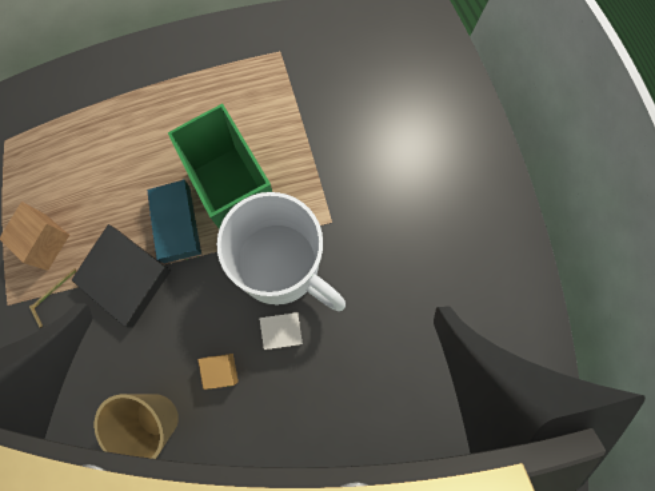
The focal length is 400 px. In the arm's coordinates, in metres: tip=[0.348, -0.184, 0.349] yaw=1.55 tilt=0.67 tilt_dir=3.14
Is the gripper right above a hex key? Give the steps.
Hex key: pixel (48, 294)
Going straight down, the gripper lands at: (289, 328)
Error right in the picture ≈ -0.272 m
Error up in the picture ≈ 0.025 m
Picture right, in the arm's axes = (cos(yaw), sin(yaw)) = (cos(1.55), sin(1.55)) = (0.021, 1.000)
Picture up, in the arm's axes = (-sin(yaw), cos(yaw)) = (-1.000, 0.021)
Move = error right * picture right + error up * picture up = -0.272 * (0.021, 1.000) + 0.025 * (-1.000, 0.021) = (-0.031, -0.271) m
Goal = tip + move = (0.348, -0.184) + (-0.031, -0.271) = (0.317, -0.455) m
Length of the move = sqrt((-0.031)^2 + (-0.271)^2) = 0.273 m
Lined up (within 0.02 m)? 0.273 >= 0.02, so no
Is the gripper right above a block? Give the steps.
Block: pixel (280, 331)
Going straight down, the gripper lands at: (289, 328)
Error right in the picture ≈ -0.007 m
Error up in the picture ≈ -0.003 m
Picture right, in the arm's axes = (cos(yaw), sin(yaw)) = (cos(1.55), sin(1.55)) = (0.021, 1.000)
Picture up, in the arm's axes = (-sin(yaw), cos(yaw)) = (-1.000, 0.021)
Move = error right * picture right + error up * picture up = -0.007 * (0.021, 1.000) + (-0.003) * (-1.000, 0.021) = (0.003, -0.007) m
Goal = tip + move = (0.348, -0.184) + (0.003, -0.007) = (0.351, -0.191) m
Length of the move = sqrt(0.003^2 + (-0.007)^2) = 0.008 m
Lined up (within 0.02 m)? 0.008 < 0.02, so yes
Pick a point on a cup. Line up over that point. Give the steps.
Cup: pixel (135, 424)
Going straight down, the gripper lands at: (289, 328)
Error right in the picture ≈ -0.154 m
Error up in the picture ≈ -0.104 m
Picture right, in the arm's axes = (cos(yaw), sin(yaw)) = (cos(1.55), sin(1.55)) = (0.021, 1.000)
Picture up, in the arm's axes = (-sin(yaw), cos(yaw)) = (-1.000, 0.021)
Move = error right * picture right + error up * picture up = -0.154 * (0.021, 1.000) + (-0.104) * (-1.000, 0.021) = (0.101, -0.156) m
Goal = tip + move = (0.348, -0.184) + (0.101, -0.156) = (0.449, -0.340) m
Length of the move = sqrt(0.101^2 + (-0.156)^2) = 0.186 m
Already lined up (within 0.02 m)? 0.186 >= 0.02, so no
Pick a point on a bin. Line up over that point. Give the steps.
Bin: pixel (218, 162)
Going straight down, the gripper lands at: (289, 328)
Error right in the picture ≈ -0.079 m
Error up in the picture ≈ 0.174 m
Picture right, in the arm's axes = (cos(yaw), sin(yaw)) = (cos(1.55), sin(1.55)) = (0.021, 1.000)
Picture up, in the arm's axes = (-sin(yaw), cos(yaw)) = (-1.000, 0.021)
Move = error right * picture right + error up * picture up = -0.079 * (0.021, 1.000) + 0.174 * (-1.000, 0.021) = (-0.176, -0.075) m
Goal = tip + move = (0.348, -0.184) + (-0.176, -0.075) = (0.172, -0.259) m
Length of the move = sqrt((-0.176)^2 + (-0.075)^2) = 0.191 m
Already lined up (within 0.02 m)? 0.191 >= 0.02, so no
